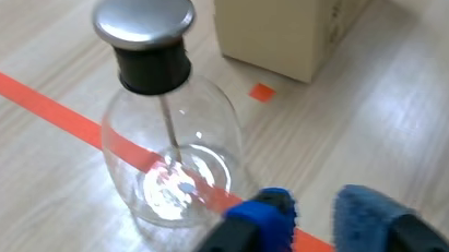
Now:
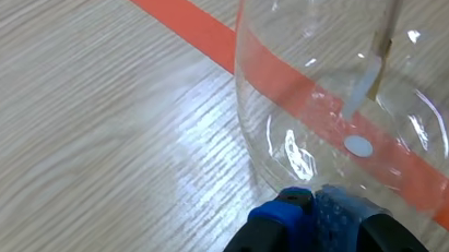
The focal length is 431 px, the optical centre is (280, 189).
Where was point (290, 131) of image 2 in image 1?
[150, 186]
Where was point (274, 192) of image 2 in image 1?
[144, 218]
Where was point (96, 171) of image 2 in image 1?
[45, 224]
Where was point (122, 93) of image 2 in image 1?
[53, 179]
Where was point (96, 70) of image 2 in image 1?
[36, 168]
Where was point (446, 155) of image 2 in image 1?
[233, 183]
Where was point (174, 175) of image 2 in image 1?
[88, 218]
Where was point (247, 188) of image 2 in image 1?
[130, 219]
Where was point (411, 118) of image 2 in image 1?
[215, 166]
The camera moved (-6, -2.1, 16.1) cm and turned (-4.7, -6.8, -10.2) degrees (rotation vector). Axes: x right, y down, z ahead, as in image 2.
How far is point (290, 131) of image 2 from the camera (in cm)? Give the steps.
Same point in image 1: (150, 186)
Lens distortion: small
With the camera's turn undone = (150, 186) rotated by (4.7, 6.8, 10.2) degrees = (209, 133)
Disparity in x = 209 - 290 = -81 px
Pixels from centre = 209 - 280 = -71 px
Depth = (focal length · move right - pixels from centre · move ahead) / disparity = (431 · (-6) - (-71) · 16.1) / (-81) = (-2586 - (-1143.1)) / (-81) = -1442.9 / (-81) = 17.8 cm
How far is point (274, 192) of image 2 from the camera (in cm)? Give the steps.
Same point in image 1: (144, 218)
Lens distortion: small
With the camera's turn undone = (144, 218) rotated by (4.7, 6.8, 10.2) degrees = (198, 163)
Disparity in x = 198 - 274 = -76 px
Pixels from centre = 198 - 280 = -82 px
Depth = (focal length · move right - pixels from centre · move ahead) / disparity = (431 · (-6) - (-82) · 16.1) / (-76) = (-2586 - (-1320.2)) / (-76) = -1265.8 / (-76) = 16.7 cm
